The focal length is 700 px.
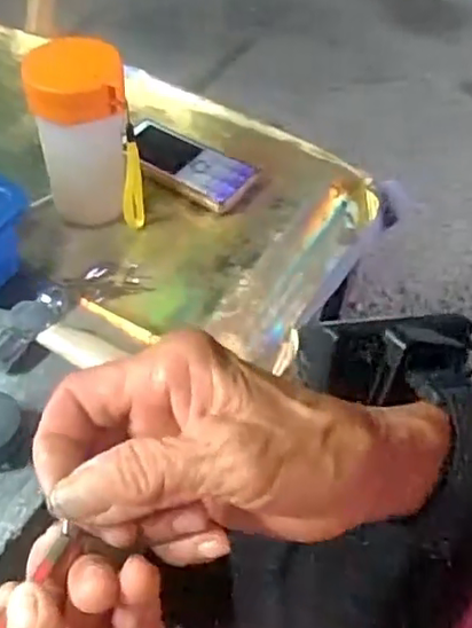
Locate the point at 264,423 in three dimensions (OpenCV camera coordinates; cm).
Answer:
(0.8, 3.3, 21.5)

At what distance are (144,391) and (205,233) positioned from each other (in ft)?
1.160

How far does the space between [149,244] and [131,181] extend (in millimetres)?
54

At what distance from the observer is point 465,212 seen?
1502 millimetres

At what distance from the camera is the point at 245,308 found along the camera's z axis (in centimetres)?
52.1

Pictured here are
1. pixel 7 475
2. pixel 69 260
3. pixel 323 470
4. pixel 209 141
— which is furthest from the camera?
pixel 209 141

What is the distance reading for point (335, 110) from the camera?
5.934ft

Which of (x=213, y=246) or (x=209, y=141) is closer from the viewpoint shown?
(x=213, y=246)

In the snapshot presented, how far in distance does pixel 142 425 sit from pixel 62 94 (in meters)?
0.302

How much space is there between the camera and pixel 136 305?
51.1 centimetres

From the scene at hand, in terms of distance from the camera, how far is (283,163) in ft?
2.081

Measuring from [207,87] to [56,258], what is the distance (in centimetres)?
145.6

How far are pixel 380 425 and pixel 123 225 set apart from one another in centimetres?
36.6

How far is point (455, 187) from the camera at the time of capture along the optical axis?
157.7 centimetres

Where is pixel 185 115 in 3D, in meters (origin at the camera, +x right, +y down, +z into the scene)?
(-0.049, -0.187, 0.651)

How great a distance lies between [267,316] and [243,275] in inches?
1.41

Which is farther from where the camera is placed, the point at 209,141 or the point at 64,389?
the point at 209,141

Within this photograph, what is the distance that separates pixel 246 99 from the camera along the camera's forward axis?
6.035 ft

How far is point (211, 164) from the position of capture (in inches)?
23.07

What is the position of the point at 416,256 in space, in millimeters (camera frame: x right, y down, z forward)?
(341, -111, 1373)

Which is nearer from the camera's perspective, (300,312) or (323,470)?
(323,470)

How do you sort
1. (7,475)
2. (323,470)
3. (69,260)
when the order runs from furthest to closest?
(69,260), (7,475), (323,470)

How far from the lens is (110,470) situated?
0.210m
